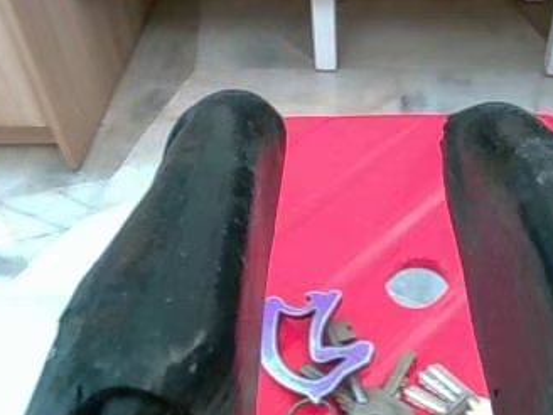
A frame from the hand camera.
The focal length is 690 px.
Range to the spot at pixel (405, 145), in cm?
39.1 cm.

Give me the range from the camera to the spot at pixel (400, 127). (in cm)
40.3 cm.

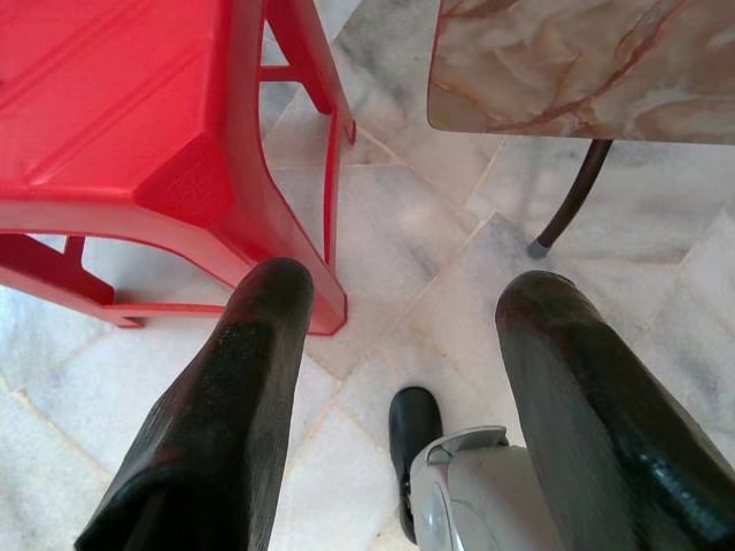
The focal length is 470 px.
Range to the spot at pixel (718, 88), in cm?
37.1 cm.

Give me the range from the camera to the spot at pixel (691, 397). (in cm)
64.0 cm.

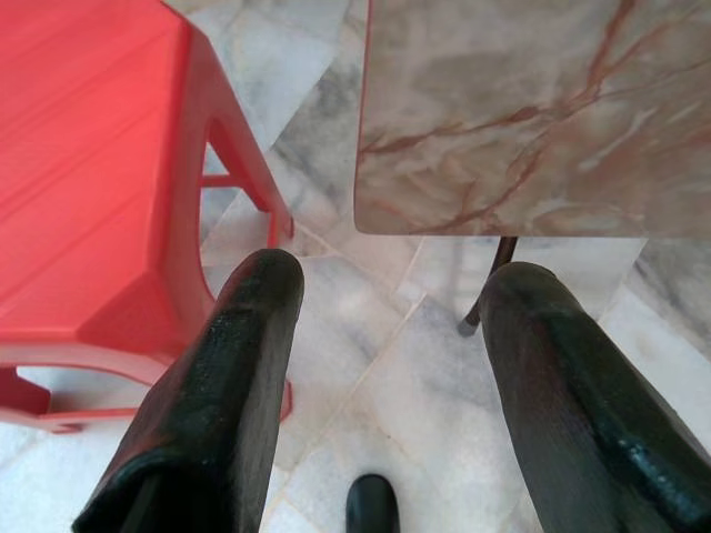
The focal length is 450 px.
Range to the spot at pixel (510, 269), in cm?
10.0 cm.

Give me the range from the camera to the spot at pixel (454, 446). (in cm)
65.0 cm.

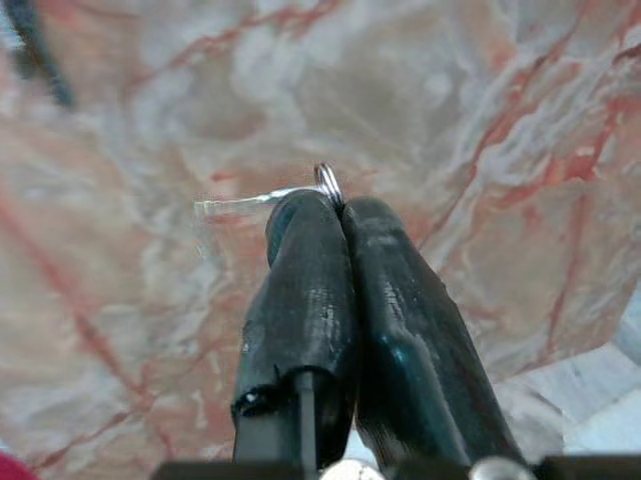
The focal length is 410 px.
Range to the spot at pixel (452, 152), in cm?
39.2 cm.

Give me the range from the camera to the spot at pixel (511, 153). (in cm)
41.2 cm.

